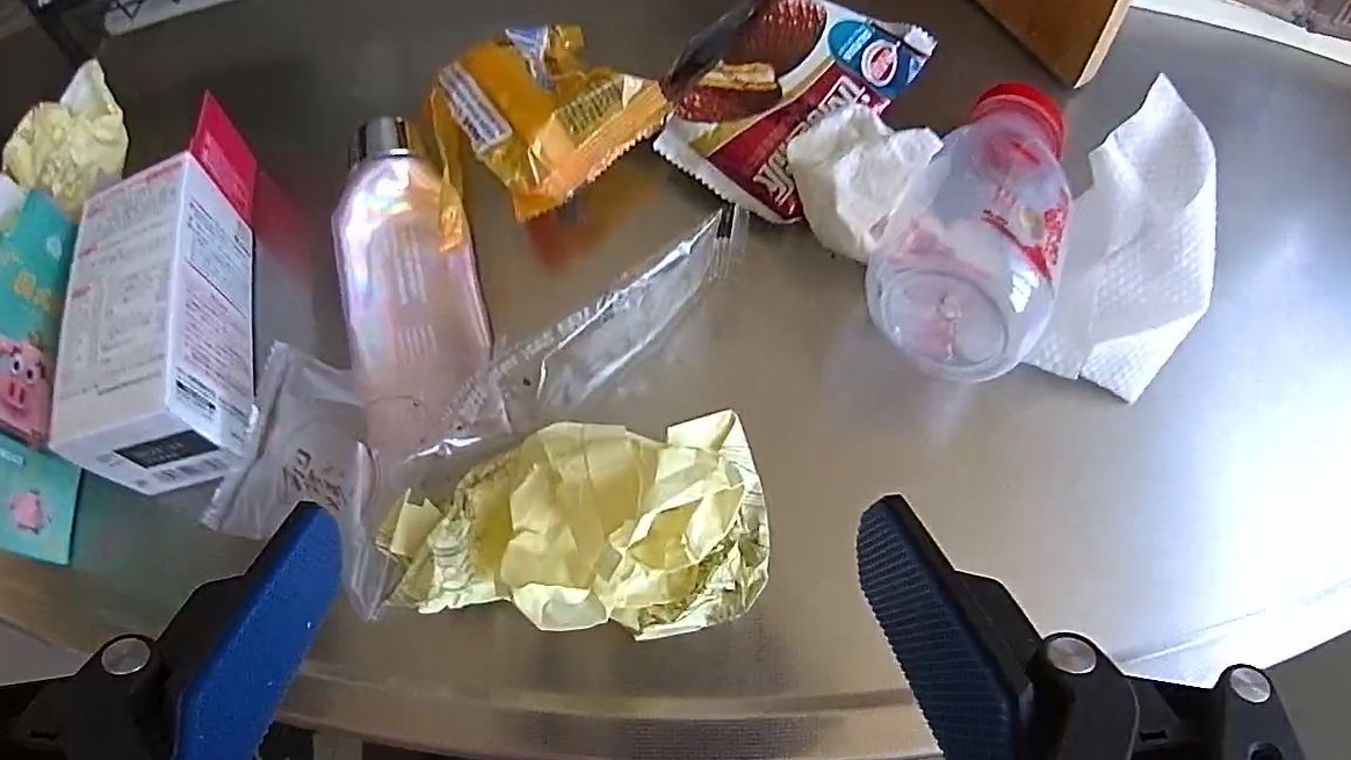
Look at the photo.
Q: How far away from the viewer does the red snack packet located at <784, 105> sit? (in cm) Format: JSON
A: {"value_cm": 25.2}
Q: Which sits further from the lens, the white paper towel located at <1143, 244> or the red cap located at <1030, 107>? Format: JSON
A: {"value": "red cap"}
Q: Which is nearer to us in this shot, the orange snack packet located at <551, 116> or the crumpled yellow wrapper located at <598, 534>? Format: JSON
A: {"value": "crumpled yellow wrapper"}
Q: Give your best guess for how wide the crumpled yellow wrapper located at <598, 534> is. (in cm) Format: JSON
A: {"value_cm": 5.3}
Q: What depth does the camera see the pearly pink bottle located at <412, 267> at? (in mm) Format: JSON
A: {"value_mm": 253}
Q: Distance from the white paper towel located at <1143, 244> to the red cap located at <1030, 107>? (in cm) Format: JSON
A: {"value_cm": 6.7}
